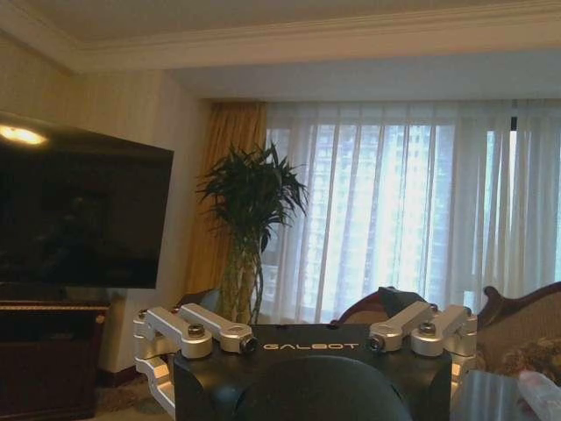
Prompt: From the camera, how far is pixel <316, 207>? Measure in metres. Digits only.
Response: 2.87

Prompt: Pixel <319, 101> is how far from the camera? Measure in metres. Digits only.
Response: 2.71

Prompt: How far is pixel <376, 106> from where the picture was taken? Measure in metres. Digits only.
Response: 2.82

